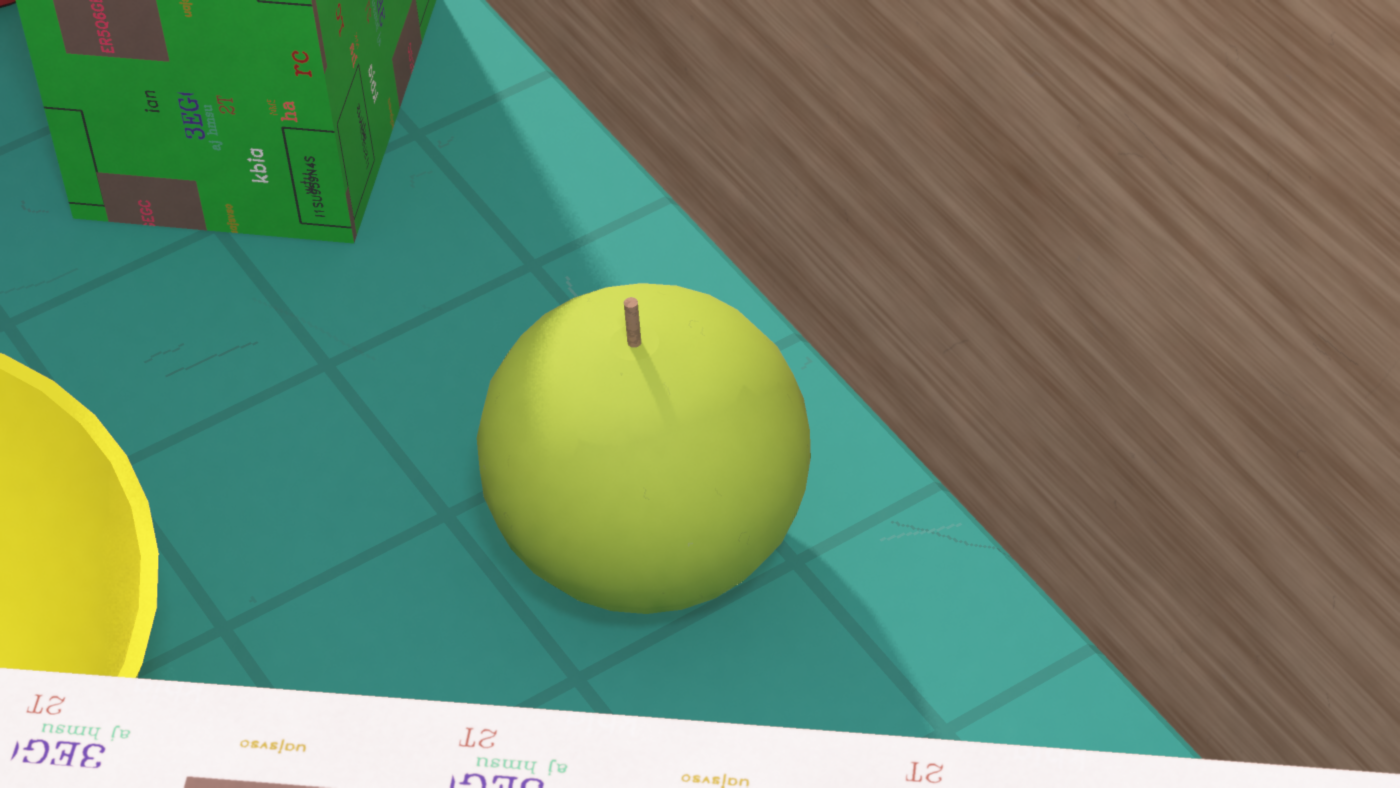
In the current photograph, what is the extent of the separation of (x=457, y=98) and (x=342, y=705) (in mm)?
339

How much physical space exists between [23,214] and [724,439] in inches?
7.52

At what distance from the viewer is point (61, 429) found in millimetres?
601

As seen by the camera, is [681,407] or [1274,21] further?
[1274,21]

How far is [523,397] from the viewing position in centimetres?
58.8

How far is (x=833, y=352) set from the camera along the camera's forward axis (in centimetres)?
130.0

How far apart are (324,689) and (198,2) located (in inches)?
5.36

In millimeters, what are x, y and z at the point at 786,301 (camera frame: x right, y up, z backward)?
(34, 36, -1318)

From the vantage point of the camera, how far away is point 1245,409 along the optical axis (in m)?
1.034

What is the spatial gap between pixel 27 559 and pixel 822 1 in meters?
0.605

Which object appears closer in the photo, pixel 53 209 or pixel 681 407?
pixel 681 407

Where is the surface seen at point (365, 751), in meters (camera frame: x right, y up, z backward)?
(-0.039, -0.041, -0.386)

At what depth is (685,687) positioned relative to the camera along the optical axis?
0.605m

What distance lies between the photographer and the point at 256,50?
0.649 meters

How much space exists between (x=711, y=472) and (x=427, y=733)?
0.647 ft

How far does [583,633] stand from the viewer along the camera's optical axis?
2.016 ft

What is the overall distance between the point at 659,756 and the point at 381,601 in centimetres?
24.5

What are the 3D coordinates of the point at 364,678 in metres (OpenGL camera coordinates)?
(-0.061, -0.052, -0.610)

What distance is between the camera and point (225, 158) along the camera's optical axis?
2.208 feet

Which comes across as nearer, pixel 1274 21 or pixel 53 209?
pixel 53 209

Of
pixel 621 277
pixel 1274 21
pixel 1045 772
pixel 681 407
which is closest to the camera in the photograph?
pixel 1045 772

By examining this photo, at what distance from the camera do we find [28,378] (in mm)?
605

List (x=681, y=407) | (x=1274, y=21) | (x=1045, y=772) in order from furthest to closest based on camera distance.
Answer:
(x=1274, y=21)
(x=681, y=407)
(x=1045, y=772)
